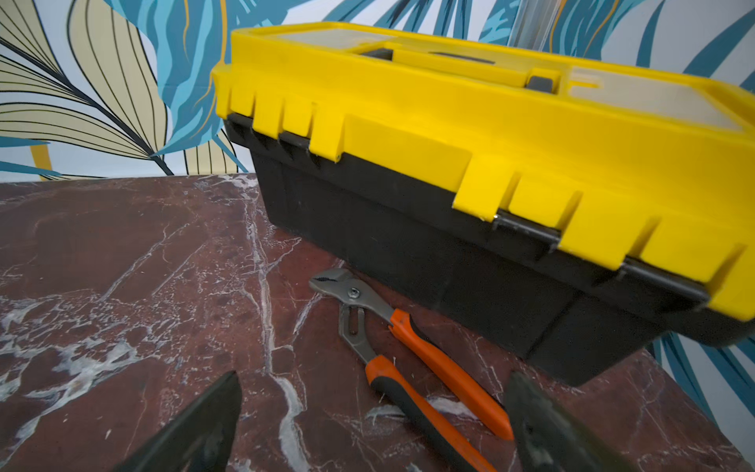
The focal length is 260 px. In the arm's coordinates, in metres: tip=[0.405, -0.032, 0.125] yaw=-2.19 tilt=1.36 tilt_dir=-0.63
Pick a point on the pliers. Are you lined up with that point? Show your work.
Pliers: pixel (334, 282)
Going straight down, the gripper lands at: (362, 469)
Error right in the picture ≈ -0.033 m
Error up in the picture ≈ 0.125 m
Picture right, in the arm's axes = (cos(yaw), sin(yaw)) = (cos(-2.19), sin(-2.19)) = (-0.580, -0.814)
Picture up, in the arm's axes = (-sin(yaw), cos(yaw)) = (0.814, -0.580)
Move = error right × picture right + error up × picture up = -0.033 × (-0.580, -0.814) + 0.125 × (0.814, -0.580) = (0.121, -0.046) m
New position = tip + move = (0.405, -0.032) + (0.121, -0.046) = (0.526, -0.078) m
Length of the move = √(0.121² + (-0.046)²) = 0.129 m
Lined up (within 0.02 m)? 0.129 ≥ 0.02, so no
